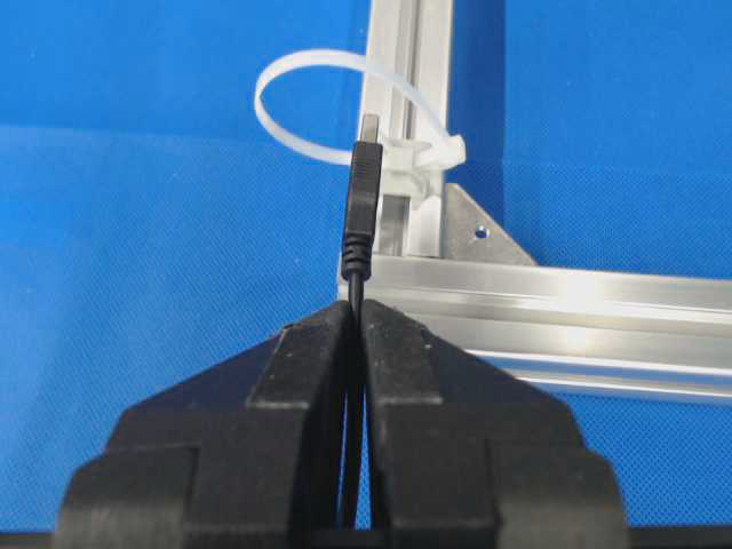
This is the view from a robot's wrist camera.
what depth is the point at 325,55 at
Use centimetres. roughly 18.6 cm
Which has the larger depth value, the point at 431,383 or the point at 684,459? the point at 684,459
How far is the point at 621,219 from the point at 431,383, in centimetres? roughly 18.6 cm
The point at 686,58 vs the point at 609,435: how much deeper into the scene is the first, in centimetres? roughly 6.6 cm
